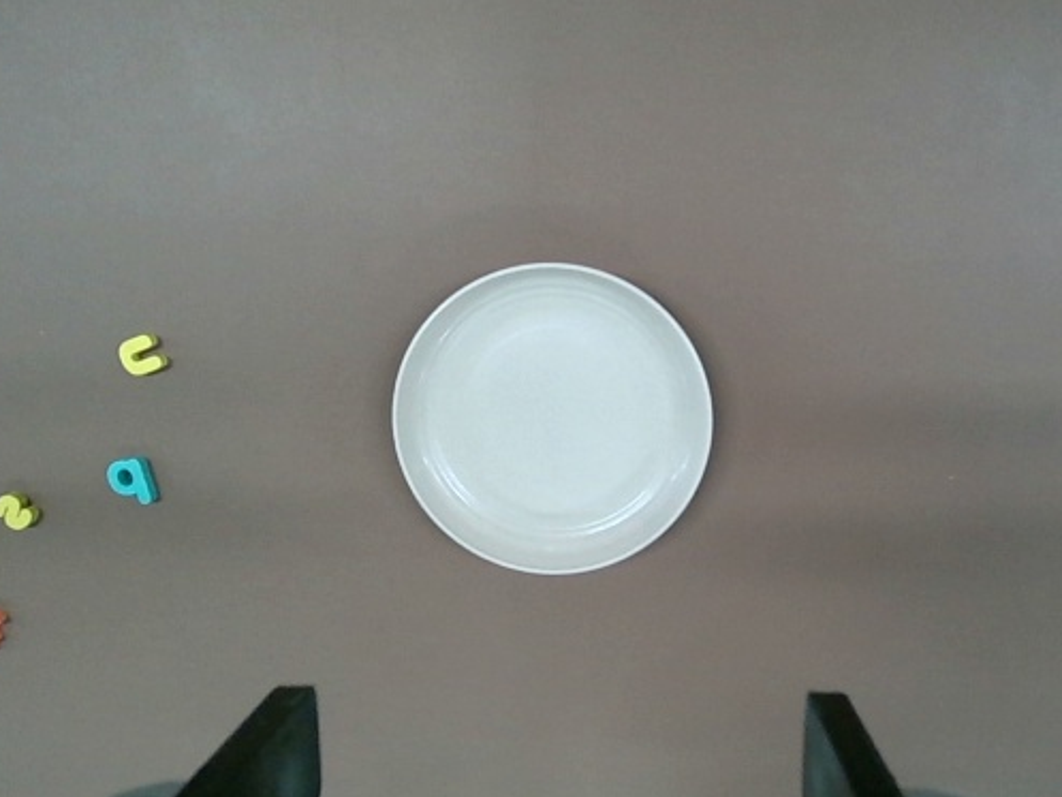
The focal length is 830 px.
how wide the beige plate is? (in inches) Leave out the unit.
7.9

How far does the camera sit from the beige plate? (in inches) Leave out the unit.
21.1

